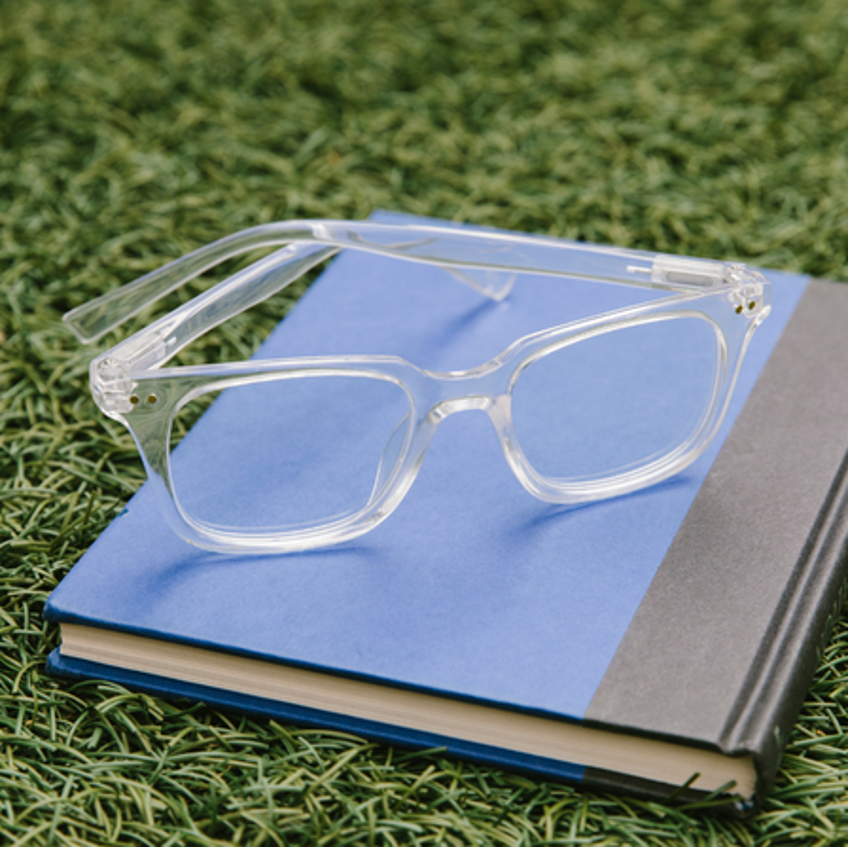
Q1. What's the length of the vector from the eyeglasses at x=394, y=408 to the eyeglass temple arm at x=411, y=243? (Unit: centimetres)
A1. About 3.6 cm apart.

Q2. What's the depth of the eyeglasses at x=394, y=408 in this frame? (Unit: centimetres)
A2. Looks like 36.6 cm.

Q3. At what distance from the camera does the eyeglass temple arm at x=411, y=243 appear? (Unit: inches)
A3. About 14.0 in from the camera.

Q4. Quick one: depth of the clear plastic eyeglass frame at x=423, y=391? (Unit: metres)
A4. Roughly 0.336 m.

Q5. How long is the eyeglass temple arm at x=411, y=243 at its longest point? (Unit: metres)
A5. It's 0.141 m long.

